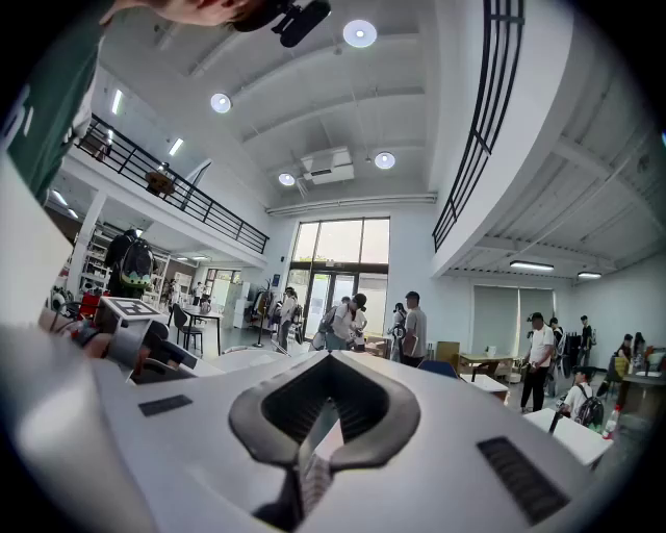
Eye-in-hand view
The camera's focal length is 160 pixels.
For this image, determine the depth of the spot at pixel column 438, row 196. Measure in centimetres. 351.8 centimetres
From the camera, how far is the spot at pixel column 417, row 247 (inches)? 155.3 inches
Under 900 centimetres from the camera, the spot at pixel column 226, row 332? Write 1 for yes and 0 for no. 1
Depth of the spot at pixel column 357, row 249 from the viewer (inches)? 189.3 inches
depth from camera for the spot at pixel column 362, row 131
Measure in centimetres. 324.9 centimetres
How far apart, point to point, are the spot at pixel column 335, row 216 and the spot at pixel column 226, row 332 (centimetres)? 494.6 centimetres
